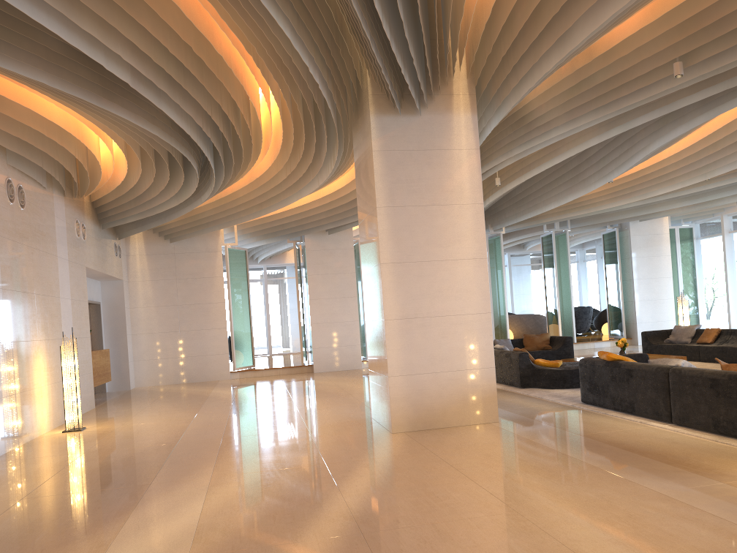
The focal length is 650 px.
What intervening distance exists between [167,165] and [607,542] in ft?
26.5

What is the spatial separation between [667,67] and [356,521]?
18.4 feet

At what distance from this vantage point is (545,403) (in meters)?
8.43

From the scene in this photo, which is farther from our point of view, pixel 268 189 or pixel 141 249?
pixel 141 249

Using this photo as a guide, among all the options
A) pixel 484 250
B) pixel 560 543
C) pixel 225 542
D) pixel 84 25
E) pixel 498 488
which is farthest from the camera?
pixel 484 250

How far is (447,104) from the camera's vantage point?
744 cm

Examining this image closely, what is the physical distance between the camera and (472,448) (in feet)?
19.6

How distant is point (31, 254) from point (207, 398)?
14.1 ft

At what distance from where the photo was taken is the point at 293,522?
4.12 metres

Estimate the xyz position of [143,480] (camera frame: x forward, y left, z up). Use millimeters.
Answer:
(5678, 1977, -1791)

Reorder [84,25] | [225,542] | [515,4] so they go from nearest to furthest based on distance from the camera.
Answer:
1. [225,542]
2. [84,25]
3. [515,4]

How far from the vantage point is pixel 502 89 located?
23.7 ft

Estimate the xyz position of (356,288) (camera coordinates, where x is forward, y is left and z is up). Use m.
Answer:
(16.82, 0.31, -0.32)

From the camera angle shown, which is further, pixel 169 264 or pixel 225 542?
pixel 169 264

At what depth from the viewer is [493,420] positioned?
23.8 feet

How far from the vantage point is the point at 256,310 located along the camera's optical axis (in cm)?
2390

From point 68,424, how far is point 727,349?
430 inches

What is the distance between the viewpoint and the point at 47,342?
31.4 feet

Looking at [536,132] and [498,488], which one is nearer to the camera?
[498,488]

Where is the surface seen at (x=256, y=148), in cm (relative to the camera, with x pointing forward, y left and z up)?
(1050, 178, 202)

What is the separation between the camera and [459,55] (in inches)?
291

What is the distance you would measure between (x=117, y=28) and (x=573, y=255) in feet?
76.9

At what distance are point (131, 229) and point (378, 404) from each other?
29.2ft
